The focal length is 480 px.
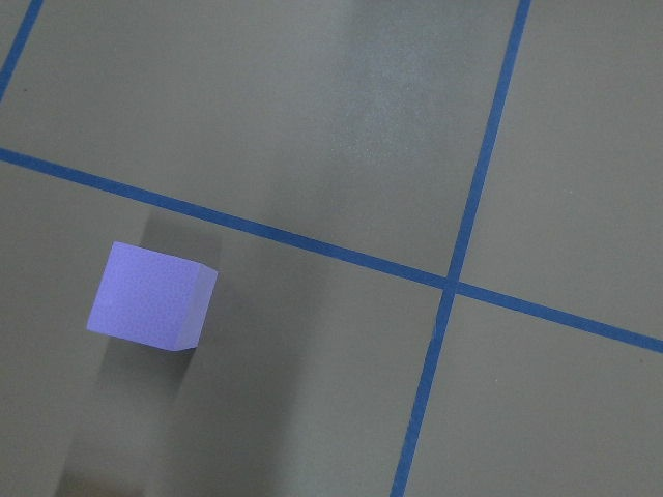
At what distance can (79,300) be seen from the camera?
0.374 meters

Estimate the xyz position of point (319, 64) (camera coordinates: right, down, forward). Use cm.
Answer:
(-1.0, -15.6, 41.0)

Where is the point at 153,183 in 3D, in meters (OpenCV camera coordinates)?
(-0.145, -0.051, 0.389)

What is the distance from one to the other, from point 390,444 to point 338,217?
18.3 centimetres

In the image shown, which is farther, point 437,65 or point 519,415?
point 437,65

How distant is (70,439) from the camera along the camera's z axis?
1.181 ft

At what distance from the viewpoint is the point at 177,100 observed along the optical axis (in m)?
0.399

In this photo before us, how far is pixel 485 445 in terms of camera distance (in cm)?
37.3

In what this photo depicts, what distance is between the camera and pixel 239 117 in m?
0.400

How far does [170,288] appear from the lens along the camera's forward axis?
1.045 feet

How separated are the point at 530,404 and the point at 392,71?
29.7cm

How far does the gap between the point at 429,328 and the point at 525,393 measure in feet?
0.301

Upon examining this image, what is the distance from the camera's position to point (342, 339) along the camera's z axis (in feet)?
1.245

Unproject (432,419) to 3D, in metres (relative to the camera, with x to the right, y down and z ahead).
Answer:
(0.079, 0.136, 0.374)

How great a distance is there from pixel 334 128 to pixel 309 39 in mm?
83

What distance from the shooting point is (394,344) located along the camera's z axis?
38.1 centimetres

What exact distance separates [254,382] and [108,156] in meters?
0.218

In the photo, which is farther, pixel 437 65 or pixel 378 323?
pixel 437 65

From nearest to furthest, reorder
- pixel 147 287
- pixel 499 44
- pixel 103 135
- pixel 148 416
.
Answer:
1. pixel 147 287
2. pixel 148 416
3. pixel 103 135
4. pixel 499 44

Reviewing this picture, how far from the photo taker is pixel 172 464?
1.184 ft

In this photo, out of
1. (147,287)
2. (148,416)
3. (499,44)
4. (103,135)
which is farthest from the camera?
(499,44)

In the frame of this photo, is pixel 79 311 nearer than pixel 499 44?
Yes

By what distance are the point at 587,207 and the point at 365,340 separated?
219 millimetres
